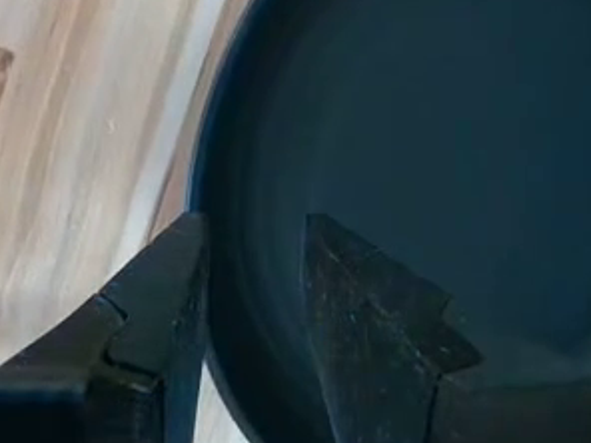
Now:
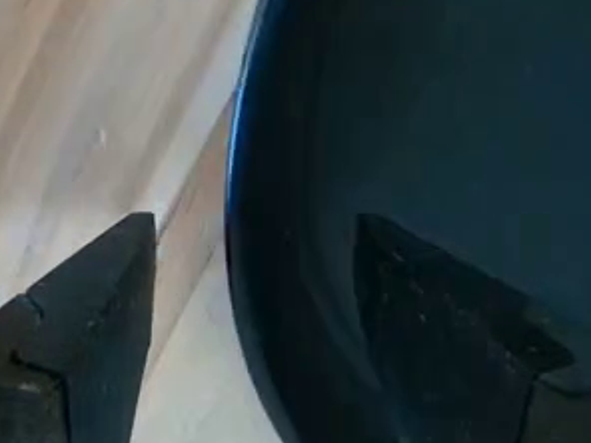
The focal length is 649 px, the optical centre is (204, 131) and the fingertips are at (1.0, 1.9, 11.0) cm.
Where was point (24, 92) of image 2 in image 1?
[54, 99]
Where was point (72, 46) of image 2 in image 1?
[82, 64]
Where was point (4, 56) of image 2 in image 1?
[38, 75]
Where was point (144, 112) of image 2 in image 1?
[137, 106]
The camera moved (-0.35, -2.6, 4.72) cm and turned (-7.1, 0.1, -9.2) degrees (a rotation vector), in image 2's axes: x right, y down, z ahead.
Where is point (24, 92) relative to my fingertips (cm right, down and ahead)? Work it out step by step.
Match in image 1: (54, 99)
Lens distortion: small
With the camera's turn undone = (54, 99) rotated by (7.1, -0.1, 9.2) degrees = (64, -6)
Shift in y = -6 − 92 = -98 px
Pixels from centre = -6 − 131 = -137 px
Depth = (focal length × move down − pixels from centre × move ahead) / shift = (649 × (-2.6) − (-137) × 4.72) / (-98) = (-1687.4 − (-646.64)) / (-98) = -1040.76 / (-98) = 10.6 cm
Right of the camera = (x − centre x) × depth / focal length = (24 − 204) × 10.6 / 649 = -2.9 cm
Down from the camera = (y − centre y) × depth / focal length = (92 − 131) × 10.6 / 649 = -0.6 cm
From the fingertips = (right, down, depth) − fingertips = (-2.9, -0.6, 10.6) − (1.0, 1.9, 11.0) = (-3.9, -2.5, -0.4) cm
Would closing now pinch that exact spot? no
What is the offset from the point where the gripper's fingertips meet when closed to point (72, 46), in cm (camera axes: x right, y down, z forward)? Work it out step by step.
Match in image 1: (82, 64)
Lens distortion: small
With the camera's turn undone = (82, 64) rotated by (7.1, -0.1, 9.2) degrees = (97, -38)
Shift in y = -38 − 46 = -84 px
Pixels from centre = -38 − 131 = -169 px
Depth = (focal length × move down − pixels from centre × move ahead) / shift = (649 × (-2.6) − (-169) × 4.72) / (-84) = (-1687.4 − (-797.68)) / (-84) = -889.72 / (-84) = 10.6 cm
Right of the camera = (x − centre x) × depth / focal length = (72 − 204) × 10.6 / 649 = -2.2 cm
Down from the camera = (y − centre y) × depth / focal length = (46 − 131) × 10.6 / 649 = -1.4 cm
From the fingertips = (right, down, depth) − fingertips = (-2.2, -1.4, 10.6) − (1.0, 1.9, 11.0) = (-3.2, -3.3, -0.4) cm
Would closing now pinch that exact spot? no
